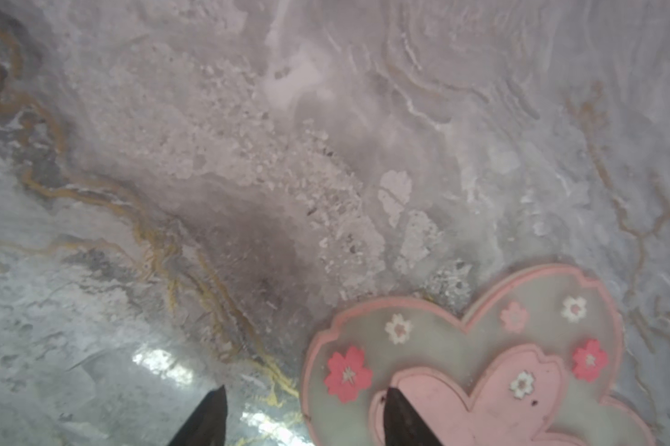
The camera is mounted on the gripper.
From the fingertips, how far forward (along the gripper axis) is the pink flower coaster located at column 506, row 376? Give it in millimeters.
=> Approximately 17 mm.
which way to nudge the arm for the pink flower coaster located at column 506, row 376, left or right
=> Right.
